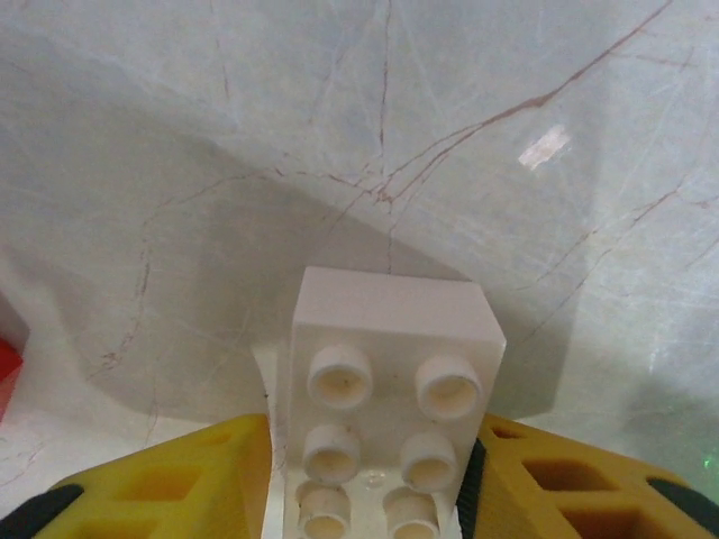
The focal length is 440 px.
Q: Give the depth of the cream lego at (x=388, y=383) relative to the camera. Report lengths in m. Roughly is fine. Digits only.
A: 0.07
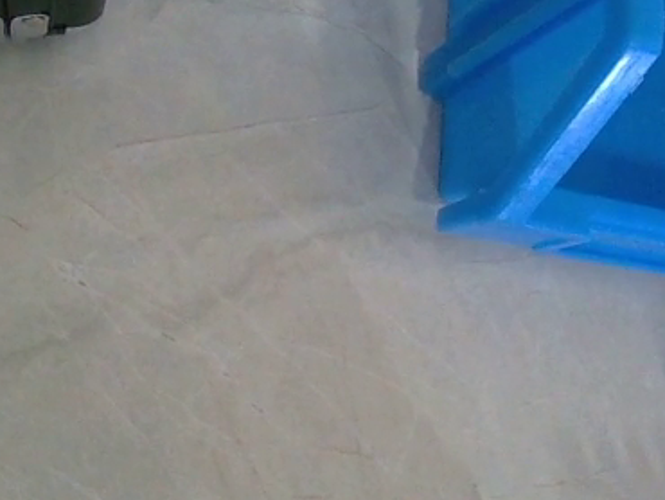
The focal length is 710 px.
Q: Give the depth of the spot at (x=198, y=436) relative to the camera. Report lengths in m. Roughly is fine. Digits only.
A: 0.23
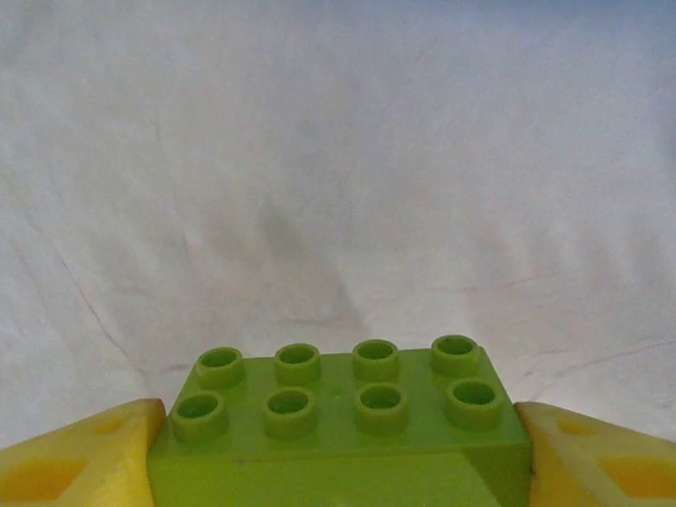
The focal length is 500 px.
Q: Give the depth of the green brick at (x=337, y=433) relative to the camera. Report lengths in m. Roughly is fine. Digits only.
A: 0.08
